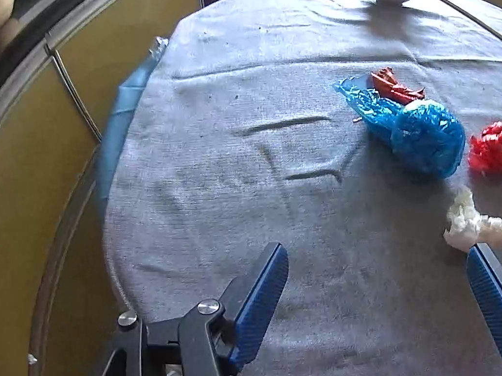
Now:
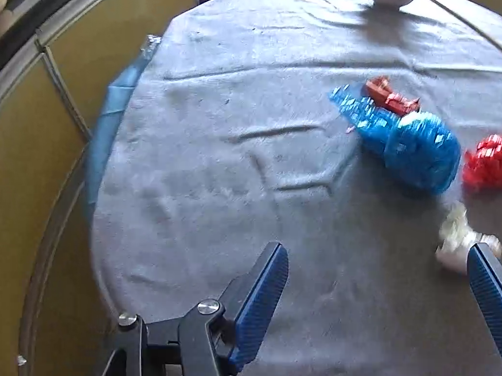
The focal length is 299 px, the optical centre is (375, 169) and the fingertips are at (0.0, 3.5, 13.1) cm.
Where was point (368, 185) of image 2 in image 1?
[375, 171]
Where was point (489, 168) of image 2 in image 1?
[494, 153]
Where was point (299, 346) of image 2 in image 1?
[309, 330]
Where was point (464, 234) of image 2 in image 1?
[471, 217]
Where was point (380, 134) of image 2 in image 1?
[386, 121]
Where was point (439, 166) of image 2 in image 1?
[444, 150]
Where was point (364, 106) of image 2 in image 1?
[369, 96]
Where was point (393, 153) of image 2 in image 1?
[399, 140]
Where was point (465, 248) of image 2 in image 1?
[472, 229]
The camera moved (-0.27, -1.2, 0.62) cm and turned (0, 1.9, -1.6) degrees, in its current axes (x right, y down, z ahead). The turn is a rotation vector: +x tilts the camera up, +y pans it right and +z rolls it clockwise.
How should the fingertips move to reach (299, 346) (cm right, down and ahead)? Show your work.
Same point in image 1: (309, 330)
Lens distortion: too large to triangulate
Estimated depth ≈ 18.5 cm
Right of the camera ≈ -5.5 cm
Down from the camera ≈ 12.8 cm
Offset = (right, down, depth) - fingertips = (-5.5, 12.8, 18.5) - (0.0, 3.5, 13.1) = (-5.5, 9.3, 5.4) cm
Is that point where the fingertips would close? no
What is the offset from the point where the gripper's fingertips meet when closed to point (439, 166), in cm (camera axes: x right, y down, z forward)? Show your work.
Same point in image 1: (444, 150)
Lens distortion: small
Corrected for the turn = (444, 150) rotated by (0, -1.9, 1.6) degrees = (434, 152)
Shift in y = 152 - 166 = -14 px
Pixels from centre = 152 - 169 = -17 px
Depth = (focal length * move down - pixels from centre * move ahead) / shift = (299 * (-1.2) - (-17) * 0.62) / (-14) = (-358.8 - (-10.54)) / (-14) = -348.26 / (-14) = 24.9 cm
Right of the camera = (x - centre x) * depth / focal length = (439 - 375) * 24.9 / 299 = 5.3 cm
Down from the camera = (y - centre y) * depth / focal length = (166 - 169) * 24.9 / 299 = -0.2 cm
Offset = (right, down, depth) - fingertips = (5.3, -0.2, 24.9) - (0.0, 3.5, 13.1) = (5.3, -3.7, 11.8) cm
Is that point where the fingertips would close? no
